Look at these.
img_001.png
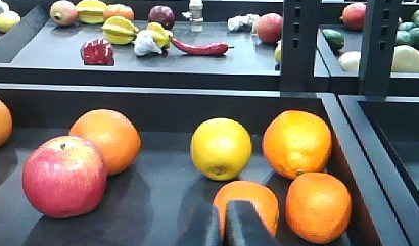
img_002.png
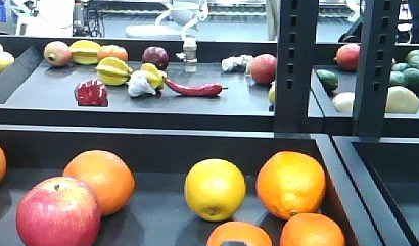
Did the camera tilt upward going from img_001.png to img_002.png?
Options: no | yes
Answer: yes
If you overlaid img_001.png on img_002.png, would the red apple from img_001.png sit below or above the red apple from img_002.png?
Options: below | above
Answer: above
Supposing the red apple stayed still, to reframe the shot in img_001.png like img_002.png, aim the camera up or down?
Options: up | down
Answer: up
